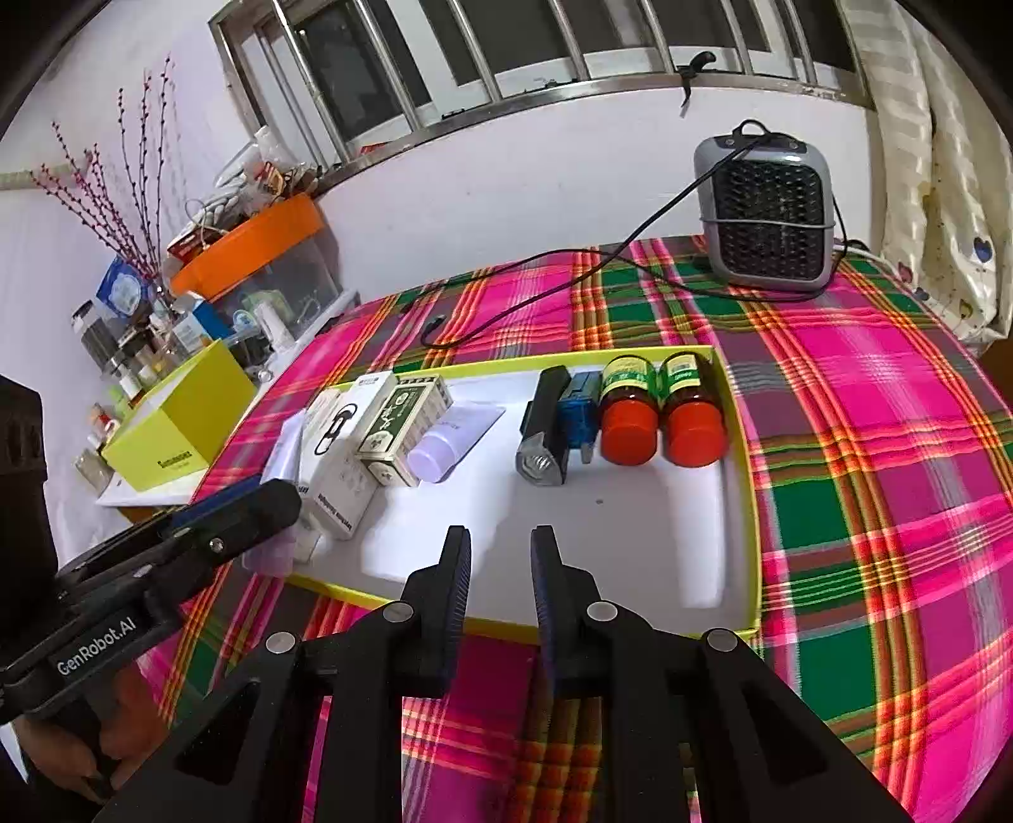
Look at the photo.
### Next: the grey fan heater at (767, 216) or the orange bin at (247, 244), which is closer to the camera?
grey fan heater

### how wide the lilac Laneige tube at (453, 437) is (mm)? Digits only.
25

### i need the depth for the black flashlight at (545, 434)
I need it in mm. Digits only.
181

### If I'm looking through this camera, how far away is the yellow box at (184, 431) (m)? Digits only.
0.33

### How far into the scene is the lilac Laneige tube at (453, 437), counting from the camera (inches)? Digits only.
8

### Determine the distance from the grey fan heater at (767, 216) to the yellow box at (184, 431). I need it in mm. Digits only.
598

